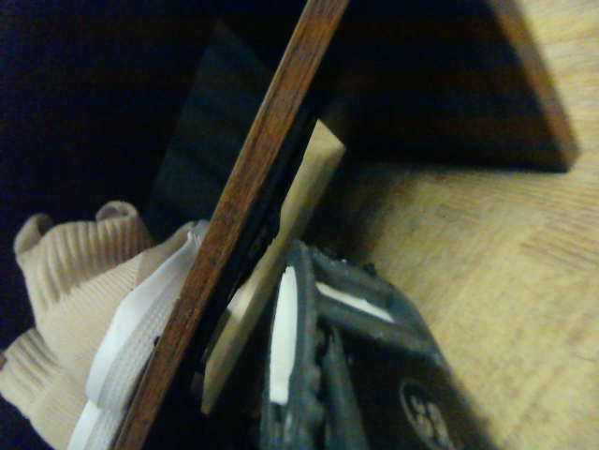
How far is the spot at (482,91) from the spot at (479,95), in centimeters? Straight line: 0.4 centimeters.
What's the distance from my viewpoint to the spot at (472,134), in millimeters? That's 151 millimeters.
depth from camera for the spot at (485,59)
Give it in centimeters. The depth is 10.5 centimeters.
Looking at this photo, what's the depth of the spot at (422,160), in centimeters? Depth: 21.6 centimeters.
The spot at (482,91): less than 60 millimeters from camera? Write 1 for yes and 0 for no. 0
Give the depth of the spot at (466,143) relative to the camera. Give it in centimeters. The depth is 16.2 centimeters.
